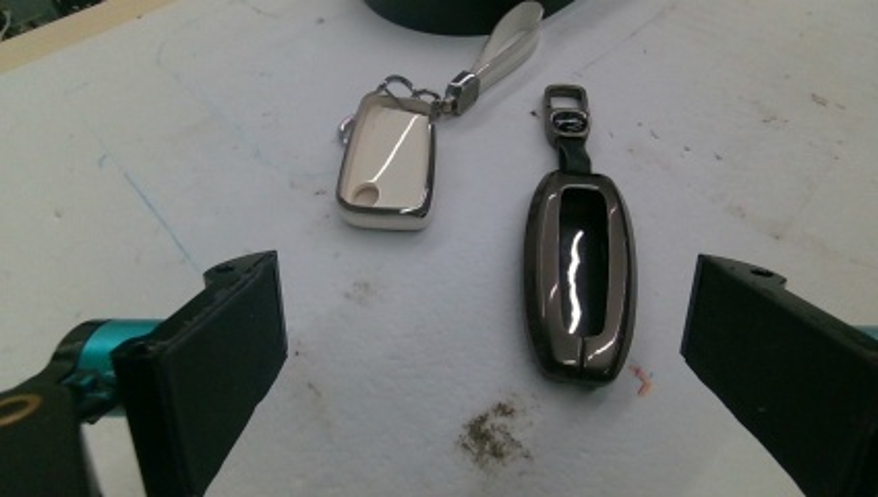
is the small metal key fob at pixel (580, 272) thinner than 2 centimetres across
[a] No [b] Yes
[a] No
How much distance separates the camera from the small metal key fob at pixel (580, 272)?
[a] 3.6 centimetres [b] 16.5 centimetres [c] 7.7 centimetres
[b] 16.5 centimetres
